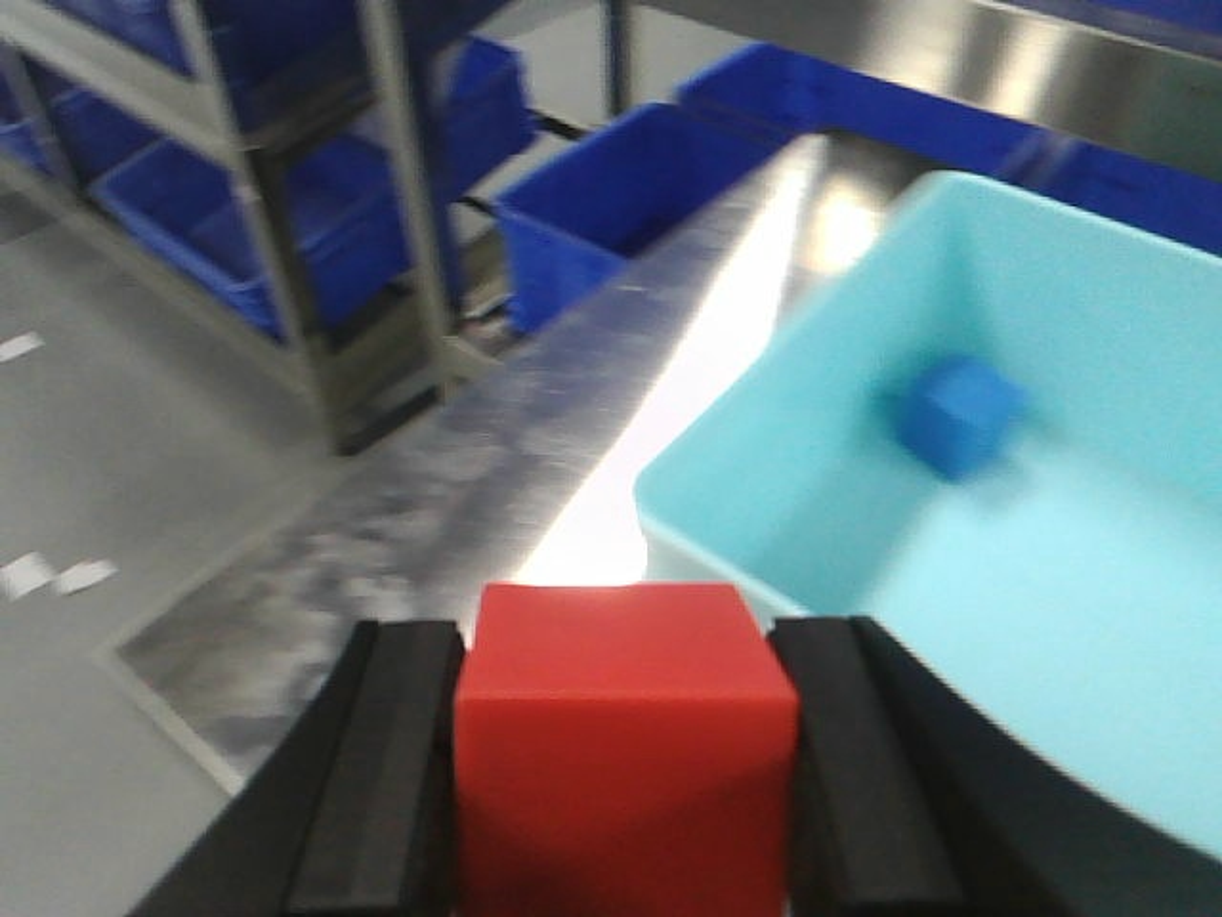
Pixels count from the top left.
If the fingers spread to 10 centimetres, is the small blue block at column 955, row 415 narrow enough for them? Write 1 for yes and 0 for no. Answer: 1
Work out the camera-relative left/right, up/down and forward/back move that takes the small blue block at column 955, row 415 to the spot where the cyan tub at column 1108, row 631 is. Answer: right by 4.4 centimetres, down by 8.2 centimetres and back by 3.5 centimetres
